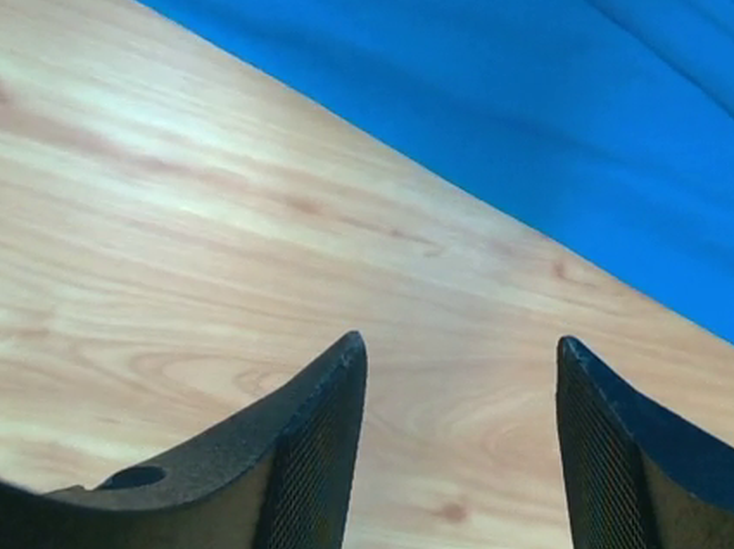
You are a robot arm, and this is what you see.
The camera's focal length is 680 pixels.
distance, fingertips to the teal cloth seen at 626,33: 16.9 cm
